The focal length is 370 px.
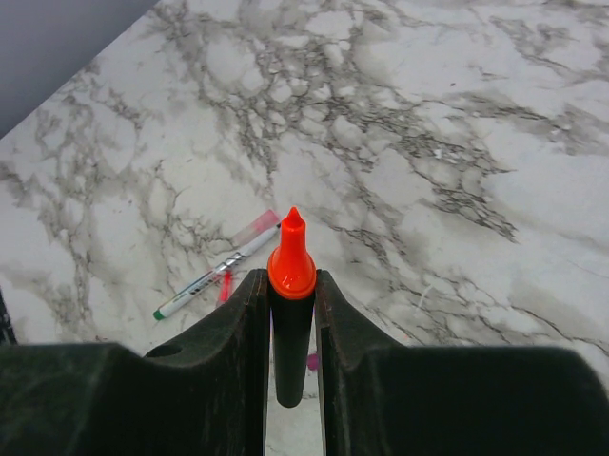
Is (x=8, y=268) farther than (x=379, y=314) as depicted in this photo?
Yes

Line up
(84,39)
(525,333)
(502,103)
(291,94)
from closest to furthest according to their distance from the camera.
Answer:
(525,333) < (502,103) < (291,94) < (84,39)

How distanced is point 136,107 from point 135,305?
24.6 centimetres

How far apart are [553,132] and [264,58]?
293 mm

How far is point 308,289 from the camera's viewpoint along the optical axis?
12.1cm

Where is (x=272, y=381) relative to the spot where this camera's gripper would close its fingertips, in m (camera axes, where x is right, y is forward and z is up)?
(-0.020, 0.124, -0.091)

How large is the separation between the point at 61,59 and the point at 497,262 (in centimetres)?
61.7

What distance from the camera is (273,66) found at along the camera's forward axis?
15.81 inches

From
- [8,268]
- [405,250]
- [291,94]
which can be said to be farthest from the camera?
[8,268]

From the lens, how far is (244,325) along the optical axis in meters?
0.089

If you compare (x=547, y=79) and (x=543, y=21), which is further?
(x=543, y=21)

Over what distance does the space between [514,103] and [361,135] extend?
5.01 inches

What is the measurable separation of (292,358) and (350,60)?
321 mm

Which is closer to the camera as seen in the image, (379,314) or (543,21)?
(379,314)

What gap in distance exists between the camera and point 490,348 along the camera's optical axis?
34mm

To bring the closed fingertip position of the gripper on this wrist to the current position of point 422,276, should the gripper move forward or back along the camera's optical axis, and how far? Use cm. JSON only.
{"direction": "forward", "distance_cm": 12.3}

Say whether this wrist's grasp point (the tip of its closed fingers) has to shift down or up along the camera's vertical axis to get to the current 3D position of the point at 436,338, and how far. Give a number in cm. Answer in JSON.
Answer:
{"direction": "down", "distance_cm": 5.4}

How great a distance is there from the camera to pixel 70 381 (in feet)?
0.107

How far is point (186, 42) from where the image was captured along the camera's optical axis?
1.525ft

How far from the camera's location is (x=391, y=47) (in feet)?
1.194

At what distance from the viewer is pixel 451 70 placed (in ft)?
1.094

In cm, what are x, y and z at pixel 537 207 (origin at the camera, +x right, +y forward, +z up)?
(16.6, 26.7, 1.7)

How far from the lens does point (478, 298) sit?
0.256 meters

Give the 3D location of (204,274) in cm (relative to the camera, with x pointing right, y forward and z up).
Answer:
(-9.1, 32.7, -3.8)

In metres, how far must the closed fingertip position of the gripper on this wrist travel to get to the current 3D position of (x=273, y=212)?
0.186

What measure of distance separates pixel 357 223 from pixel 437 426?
0.905 ft

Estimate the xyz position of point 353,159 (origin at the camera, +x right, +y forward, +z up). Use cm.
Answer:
(4.0, 32.8, 6.3)
